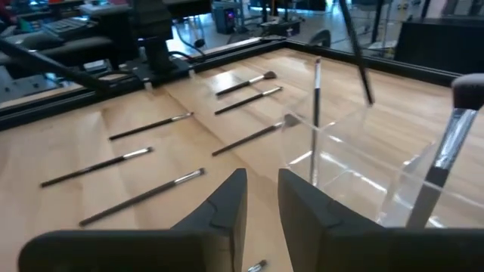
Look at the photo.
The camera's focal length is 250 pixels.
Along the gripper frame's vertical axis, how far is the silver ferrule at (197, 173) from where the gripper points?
9.1 centimetres down
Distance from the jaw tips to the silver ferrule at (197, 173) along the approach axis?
17.0 centimetres
